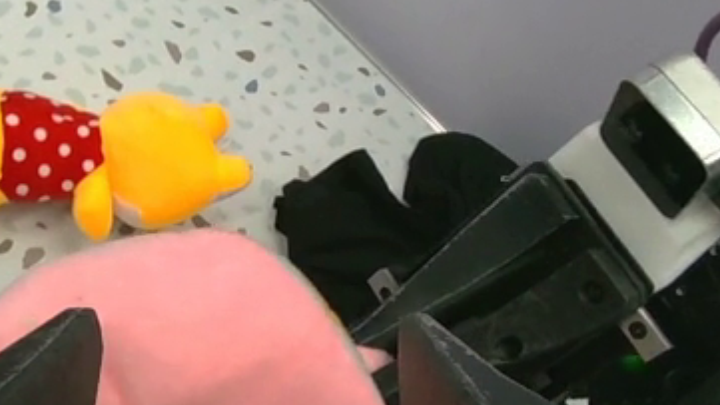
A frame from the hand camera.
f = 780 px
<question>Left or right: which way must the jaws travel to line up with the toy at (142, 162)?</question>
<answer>It's left for the toy at (142, 162).</answer>
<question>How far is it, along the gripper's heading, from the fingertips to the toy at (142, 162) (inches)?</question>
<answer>The toy at (142, 162) is 12.0 in ahead.</answer>
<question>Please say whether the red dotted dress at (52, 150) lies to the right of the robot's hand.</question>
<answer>nope</answer>
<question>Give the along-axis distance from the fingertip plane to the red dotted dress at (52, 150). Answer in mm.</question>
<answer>I'd say 297 mm.</answer>
